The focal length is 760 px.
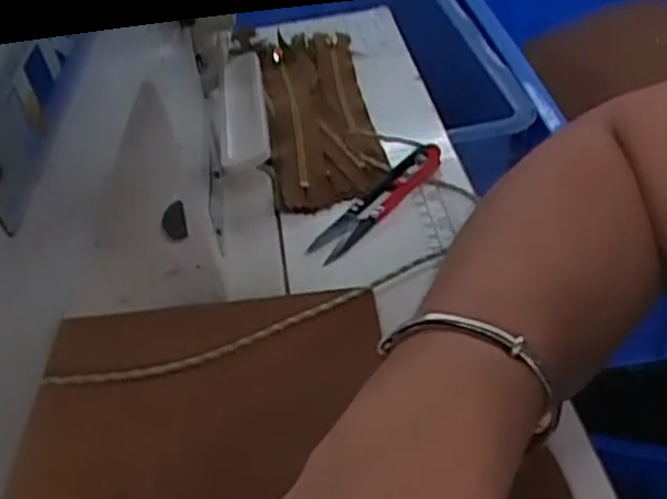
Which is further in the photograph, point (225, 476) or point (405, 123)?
point (405, 123)

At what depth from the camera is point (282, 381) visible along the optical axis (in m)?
0.333

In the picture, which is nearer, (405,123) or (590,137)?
(590,137)

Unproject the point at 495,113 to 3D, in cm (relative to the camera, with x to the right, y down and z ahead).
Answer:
(12.6, -10.6, 59.4)

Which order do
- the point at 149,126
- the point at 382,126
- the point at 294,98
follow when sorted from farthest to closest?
the point at 382,126
the point at 294,98
the point at 149,126

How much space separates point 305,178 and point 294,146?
36 millimetres

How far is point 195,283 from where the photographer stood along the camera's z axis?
35.3 cm

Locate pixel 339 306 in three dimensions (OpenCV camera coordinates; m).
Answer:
(0.003, 0.026, 0.353)

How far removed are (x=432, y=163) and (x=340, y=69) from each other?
130mm

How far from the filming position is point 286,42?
0.577m

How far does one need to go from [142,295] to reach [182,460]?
0.075 m

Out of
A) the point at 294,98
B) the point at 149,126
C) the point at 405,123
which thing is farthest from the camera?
the point at 405,123

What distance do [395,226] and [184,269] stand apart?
4.66 inches

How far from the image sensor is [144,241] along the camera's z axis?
12.83 inches

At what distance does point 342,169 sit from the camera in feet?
1.488

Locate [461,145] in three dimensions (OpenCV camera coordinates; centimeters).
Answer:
(10.1, -8.2, 60.2)

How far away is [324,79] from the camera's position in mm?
528

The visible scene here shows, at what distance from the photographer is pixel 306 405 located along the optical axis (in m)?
0.330

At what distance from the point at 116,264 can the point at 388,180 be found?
17.4 cm

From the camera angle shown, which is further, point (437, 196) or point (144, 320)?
point (437, 196)

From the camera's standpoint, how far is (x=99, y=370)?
13.24 inches

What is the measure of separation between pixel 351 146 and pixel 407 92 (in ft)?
0.475

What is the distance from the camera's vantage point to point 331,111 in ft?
1.639
